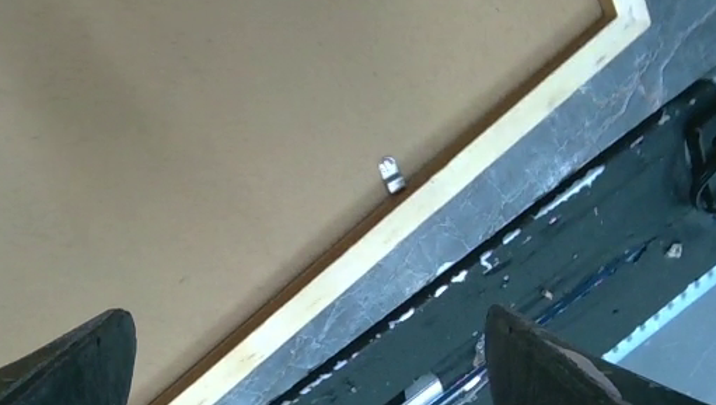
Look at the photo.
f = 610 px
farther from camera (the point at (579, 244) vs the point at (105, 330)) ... point at (579, 244)
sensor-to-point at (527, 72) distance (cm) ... 29
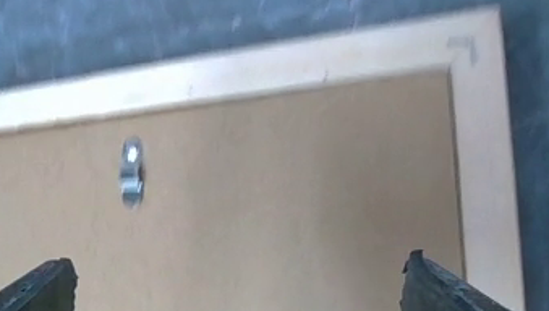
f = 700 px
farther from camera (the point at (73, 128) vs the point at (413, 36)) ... point at (73, 128)
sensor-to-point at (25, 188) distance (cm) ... 27
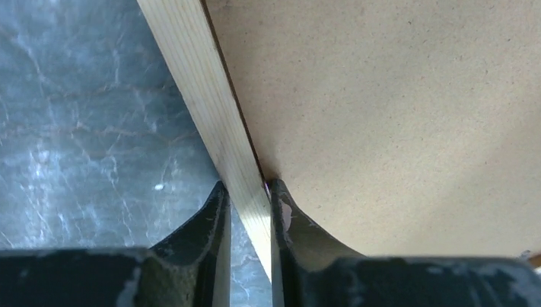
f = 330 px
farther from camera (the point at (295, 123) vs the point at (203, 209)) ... point at (295, 123)
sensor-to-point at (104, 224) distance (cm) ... 15
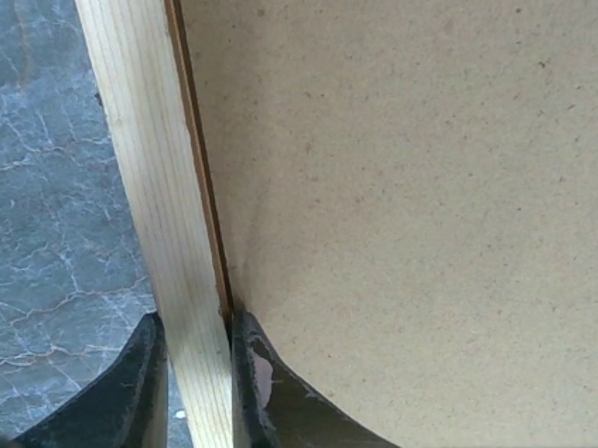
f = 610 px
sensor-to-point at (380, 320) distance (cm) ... 16
